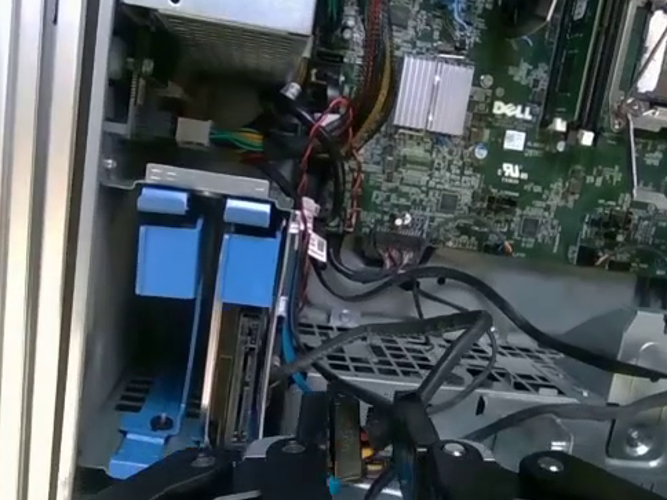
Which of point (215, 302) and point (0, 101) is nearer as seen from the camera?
point (215, 302)

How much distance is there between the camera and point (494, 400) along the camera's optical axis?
0.292 metres

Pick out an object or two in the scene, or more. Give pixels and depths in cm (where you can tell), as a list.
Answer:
- disk [239,372]: 21.3 cm
- perforated cage [430,358]

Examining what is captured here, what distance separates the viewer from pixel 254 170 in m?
0.284

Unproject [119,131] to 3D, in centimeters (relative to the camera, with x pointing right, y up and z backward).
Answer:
(-7.7, 4.3, -19.3)

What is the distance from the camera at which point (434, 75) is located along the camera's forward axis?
0.334 metres

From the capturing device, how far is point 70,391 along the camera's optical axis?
18.6cm

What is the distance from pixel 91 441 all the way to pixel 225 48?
6.70 inches

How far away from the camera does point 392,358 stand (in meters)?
0.318

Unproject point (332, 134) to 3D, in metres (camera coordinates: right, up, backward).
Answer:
(0.000, 0.058, -0.275)

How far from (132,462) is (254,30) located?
0.165 m

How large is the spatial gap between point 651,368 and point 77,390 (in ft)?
0.922

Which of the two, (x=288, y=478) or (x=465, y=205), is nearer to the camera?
(x=288, y=478)

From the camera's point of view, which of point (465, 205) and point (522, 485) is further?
point (465, 205)

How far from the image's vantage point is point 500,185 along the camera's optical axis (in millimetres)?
360

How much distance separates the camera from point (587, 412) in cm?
26.2

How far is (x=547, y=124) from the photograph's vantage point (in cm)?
35.3

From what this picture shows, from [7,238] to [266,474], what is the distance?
303mm
